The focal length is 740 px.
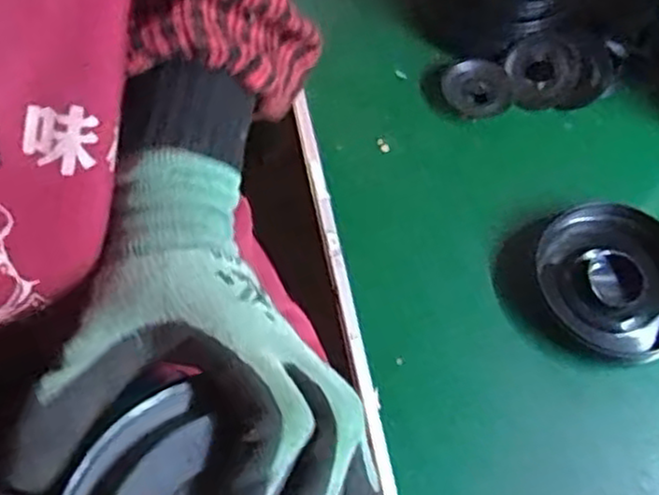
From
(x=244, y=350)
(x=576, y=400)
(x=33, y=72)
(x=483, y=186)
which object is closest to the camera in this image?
(x=33, y=72)

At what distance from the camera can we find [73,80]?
258 millimetres

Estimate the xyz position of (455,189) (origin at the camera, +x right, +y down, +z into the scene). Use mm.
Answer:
(100, -46, 588)

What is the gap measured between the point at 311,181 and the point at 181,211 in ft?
0.905

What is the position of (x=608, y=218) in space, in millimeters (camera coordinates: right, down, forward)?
(211, -22, 561)

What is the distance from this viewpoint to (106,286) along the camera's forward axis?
29.7 centimetres

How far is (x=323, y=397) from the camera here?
0.933 ft

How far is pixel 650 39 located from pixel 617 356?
0.982ft

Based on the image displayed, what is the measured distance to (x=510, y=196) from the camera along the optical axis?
589mm

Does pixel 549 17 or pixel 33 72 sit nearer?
pixel 33 72

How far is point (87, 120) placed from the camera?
267 millimetres

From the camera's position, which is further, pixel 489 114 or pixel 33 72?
pixel 489 114

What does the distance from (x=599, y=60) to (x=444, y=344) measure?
271mm

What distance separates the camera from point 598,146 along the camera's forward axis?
2.036 feet

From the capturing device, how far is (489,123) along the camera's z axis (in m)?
0.619

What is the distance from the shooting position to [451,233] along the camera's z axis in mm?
573

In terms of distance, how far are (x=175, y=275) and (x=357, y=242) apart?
0.911ft

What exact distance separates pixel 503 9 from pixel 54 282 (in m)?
0.452

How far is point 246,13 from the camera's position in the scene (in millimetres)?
336

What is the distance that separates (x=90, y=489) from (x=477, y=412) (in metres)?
0.317

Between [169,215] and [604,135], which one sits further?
[604,135]

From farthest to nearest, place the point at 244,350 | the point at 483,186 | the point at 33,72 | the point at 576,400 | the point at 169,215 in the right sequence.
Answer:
1. the point at 483,186
2. the point at 576,400
3. the point at 169,215
4. the point at 244,350
5. the point at 33,72

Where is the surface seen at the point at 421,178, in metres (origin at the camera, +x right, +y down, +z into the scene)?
(0.073, -0.055, 0.591)
